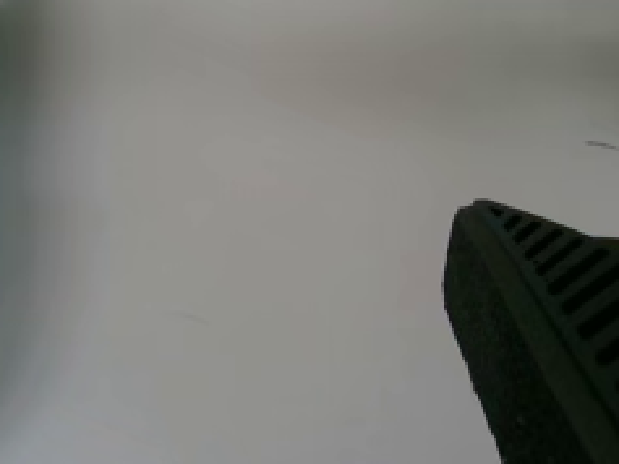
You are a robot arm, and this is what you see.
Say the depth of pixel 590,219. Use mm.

About 384 mm.

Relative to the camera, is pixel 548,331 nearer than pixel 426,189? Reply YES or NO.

YES.

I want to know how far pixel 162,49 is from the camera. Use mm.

About 346 mm.

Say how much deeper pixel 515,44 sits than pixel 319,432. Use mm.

About 52 mm.

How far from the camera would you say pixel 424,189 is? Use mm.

About 366 mm.

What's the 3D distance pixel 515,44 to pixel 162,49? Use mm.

About 216 mm.

